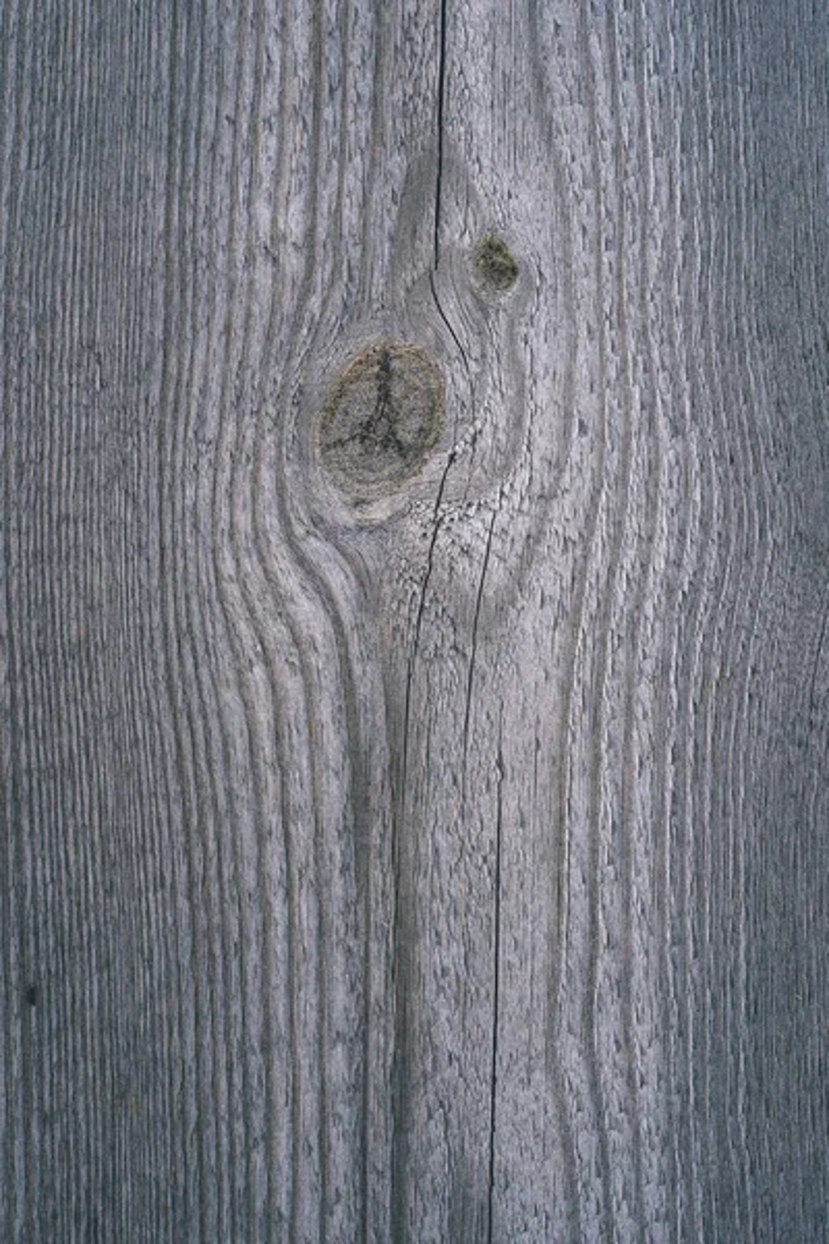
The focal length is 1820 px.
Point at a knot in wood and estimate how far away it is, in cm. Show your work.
Position in the image: (382, 419)
Opposite edges: (351, 498), (411, 347)
Span in the image = sqrt((411 - 351)^2 + (498 - 347)^2) = 162 px
Physical span ≈ 3.1 cm
Depth = focal length * physical span / span in the image = 1820 * 3.1 / 162 = 34.8 cm
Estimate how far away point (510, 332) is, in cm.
34.7
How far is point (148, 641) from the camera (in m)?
0.359
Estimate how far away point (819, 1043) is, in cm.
36.3
